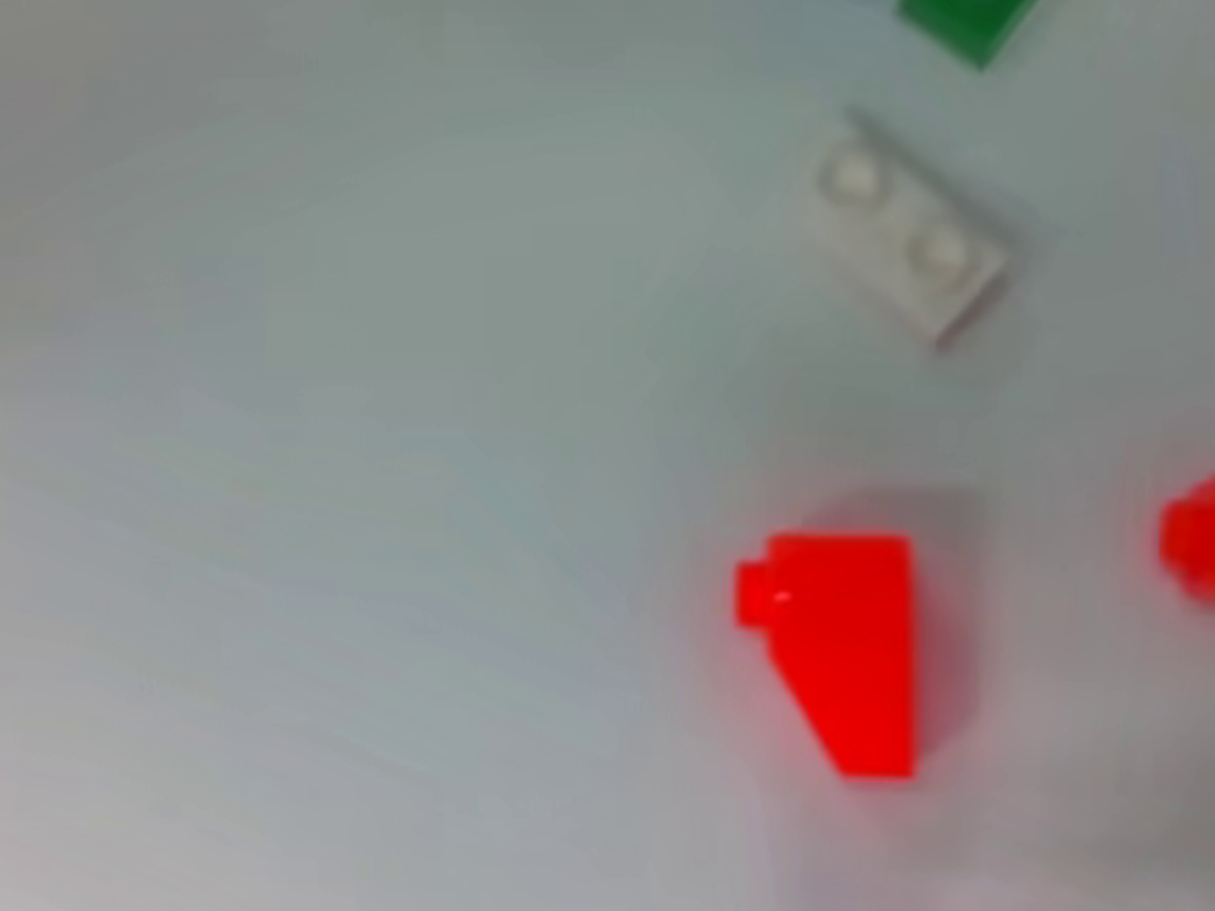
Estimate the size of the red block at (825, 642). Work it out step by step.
Real size ~ 2.8 cm
Edges: (824, 537), (828, 752)
Size in pixels = sqrt((828 - 824)**2 + (752 - 537)**2) = 215 px
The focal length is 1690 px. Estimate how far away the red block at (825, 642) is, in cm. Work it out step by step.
Distance from the camera = focal length * real size / size in pixels = 1690 * 2.8 / 215 = 22.0 cm
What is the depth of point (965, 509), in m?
0.236
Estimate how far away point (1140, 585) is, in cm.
23.2
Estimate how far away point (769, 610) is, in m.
0.222
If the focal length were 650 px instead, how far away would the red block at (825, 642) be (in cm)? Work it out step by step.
Distance from the camera = focal length * real size / size in pixels = 650 * 2.8 / 215 = 8.5 cm
